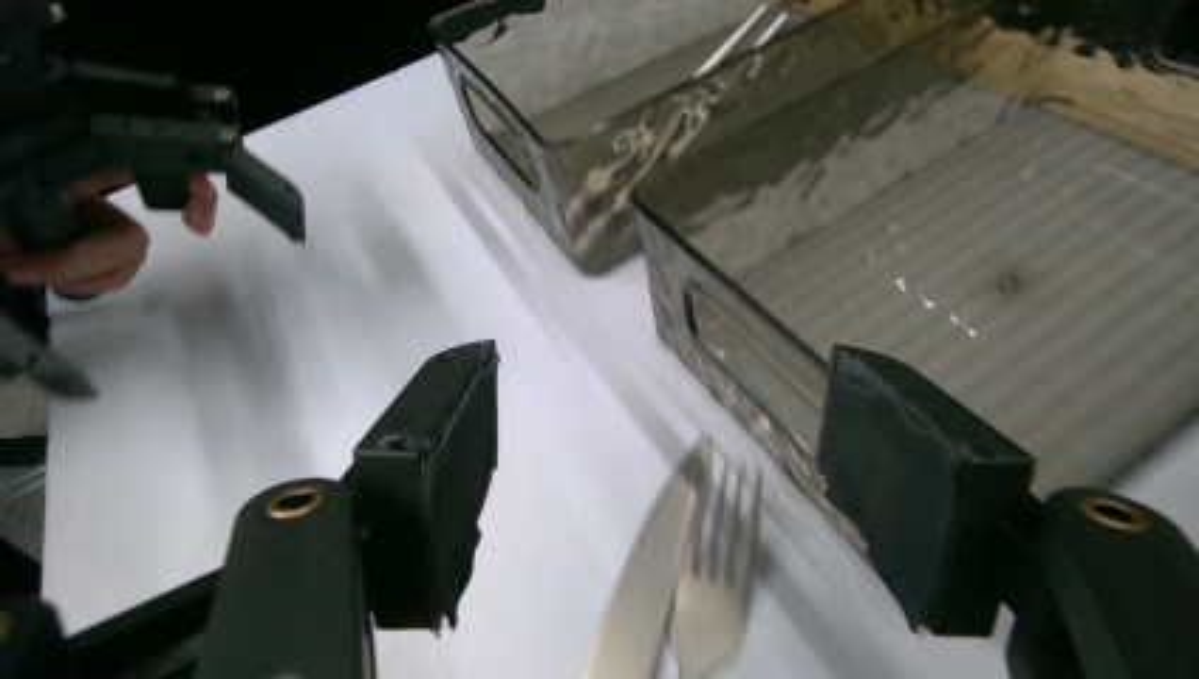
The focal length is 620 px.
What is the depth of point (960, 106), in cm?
28.8
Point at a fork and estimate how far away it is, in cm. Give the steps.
Pixel: (714, 587)
Edges: (682, 567), (752, 579)
Span in the image = sqrt((752 - 682)^2 + (579 - 567)^2) = 71 px
Real span: about 2.3 cm
Distance from the camera = focal length * real span / span in the image = 620 * 2.3 / 71 = 20.1 cm
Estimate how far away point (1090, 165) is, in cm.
28.5
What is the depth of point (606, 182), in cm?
25.9
